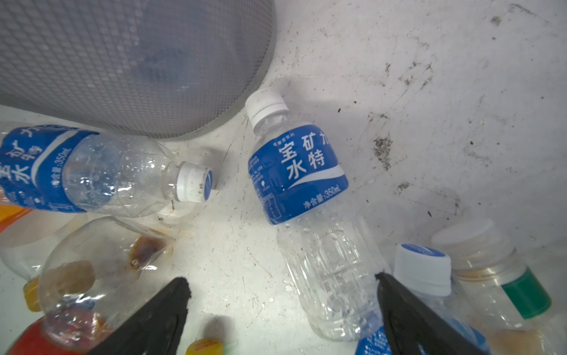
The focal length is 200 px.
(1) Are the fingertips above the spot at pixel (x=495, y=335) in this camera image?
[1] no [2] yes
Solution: [2]
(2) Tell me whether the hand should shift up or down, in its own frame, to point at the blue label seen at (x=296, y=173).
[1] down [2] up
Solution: [2]
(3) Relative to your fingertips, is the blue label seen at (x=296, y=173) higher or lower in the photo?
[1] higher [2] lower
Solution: [1]
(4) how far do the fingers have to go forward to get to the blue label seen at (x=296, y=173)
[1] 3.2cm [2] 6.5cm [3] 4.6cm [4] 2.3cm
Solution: [3]
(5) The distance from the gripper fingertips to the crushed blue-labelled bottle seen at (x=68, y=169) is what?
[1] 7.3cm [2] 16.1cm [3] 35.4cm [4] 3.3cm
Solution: [2]
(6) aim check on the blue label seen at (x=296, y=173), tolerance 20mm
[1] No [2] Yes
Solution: [1]
